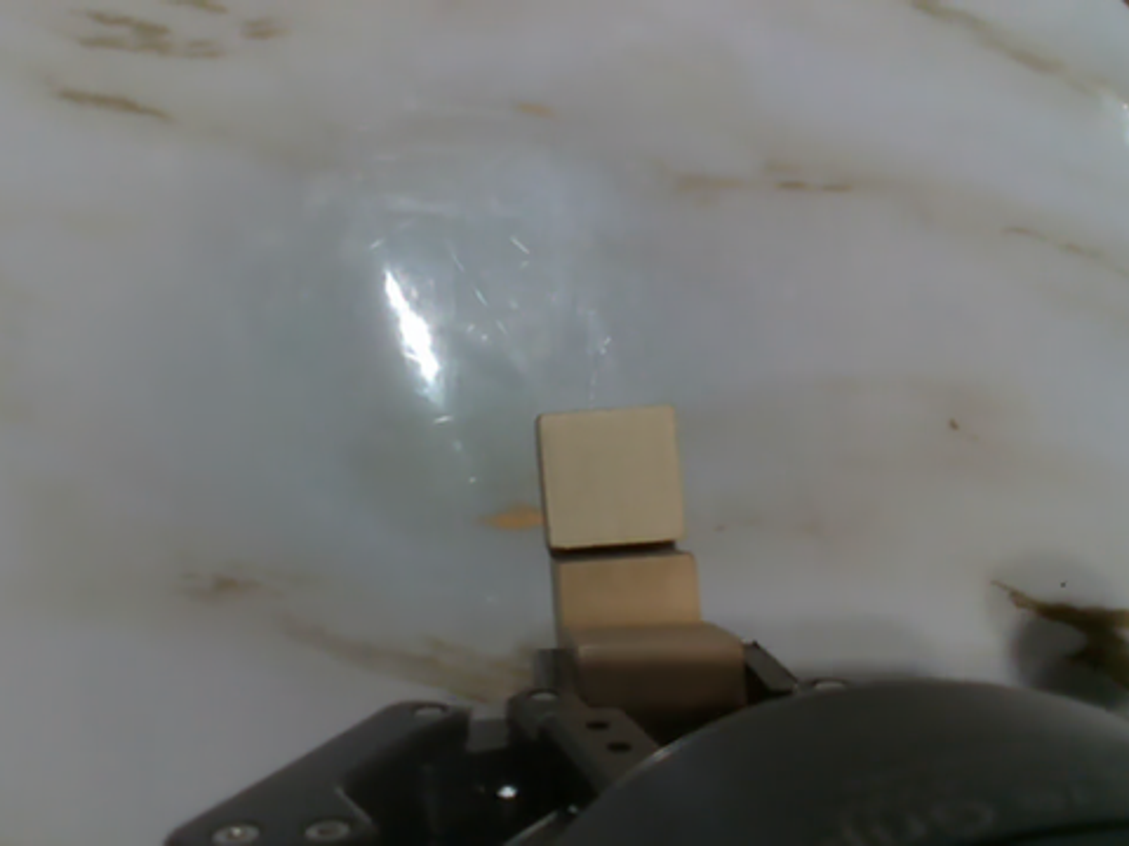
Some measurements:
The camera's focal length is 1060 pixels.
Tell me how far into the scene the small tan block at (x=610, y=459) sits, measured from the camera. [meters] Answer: 0.231
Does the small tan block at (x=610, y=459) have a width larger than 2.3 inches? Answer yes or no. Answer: no
